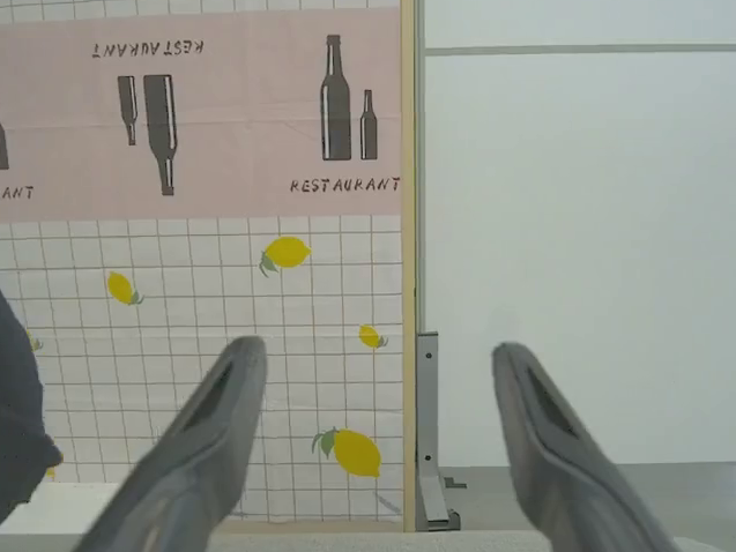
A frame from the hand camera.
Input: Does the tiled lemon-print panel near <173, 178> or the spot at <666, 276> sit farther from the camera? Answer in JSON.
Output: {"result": "spot at <666, 276>"}
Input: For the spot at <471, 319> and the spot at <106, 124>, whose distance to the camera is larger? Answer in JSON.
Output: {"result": "spot at <471, 319>"}
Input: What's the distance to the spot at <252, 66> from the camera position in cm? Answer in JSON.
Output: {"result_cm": 87.0}
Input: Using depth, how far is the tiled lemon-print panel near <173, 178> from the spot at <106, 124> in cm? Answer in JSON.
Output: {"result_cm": 13.3}
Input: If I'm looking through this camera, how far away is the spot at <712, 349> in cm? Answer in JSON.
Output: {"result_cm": 108.9}
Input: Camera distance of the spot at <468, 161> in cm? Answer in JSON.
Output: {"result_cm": 105.2}
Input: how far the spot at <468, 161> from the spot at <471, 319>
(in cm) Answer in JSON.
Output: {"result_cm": 29.8}
